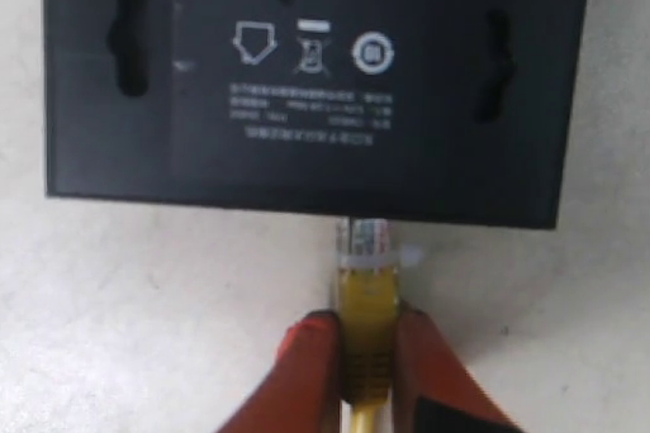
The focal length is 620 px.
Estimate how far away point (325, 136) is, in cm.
9.7
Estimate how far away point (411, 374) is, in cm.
9.2
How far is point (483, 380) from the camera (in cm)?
13.5
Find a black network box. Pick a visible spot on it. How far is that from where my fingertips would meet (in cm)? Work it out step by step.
Where the fingertips would meet: at (370, 355), depth ≈ 12.0 cm
Black network box: at (299, 80), depth ≈ 9.6 cm
Ahead = object depth − fingertip depth = 9.6 − 12.0 = -2.4 cm
Right of the fingertips ≈ -1.1 cm
Down from the fingertips ≈ -4.9 cm
Total distance = √(ahead² + right² + down²) = √((-2.4)² + (-1.1)² + (-4.9)²) = 5.6 cm
